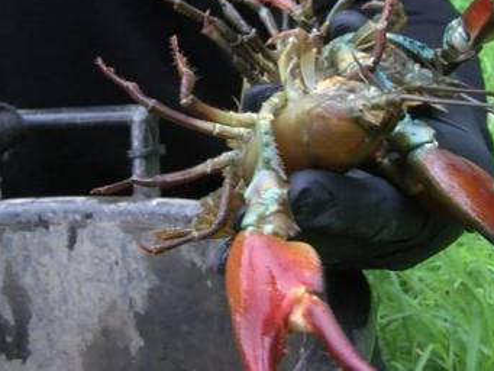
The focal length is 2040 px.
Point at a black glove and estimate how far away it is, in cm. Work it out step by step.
Pixel: (371, 199)
Edges: (322, 257), (481, 80)
Size in pixels = √((481 - 322)² + (257 - 80)²) = 238 px
Actual size ≈ 8.5 cm
Depth = focal length · actual size / size in pixels = 2040 · 8.5 / 238 = 72.9 cm
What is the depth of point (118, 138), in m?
0.995
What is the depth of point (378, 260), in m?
0.766
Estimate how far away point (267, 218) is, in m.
0.673
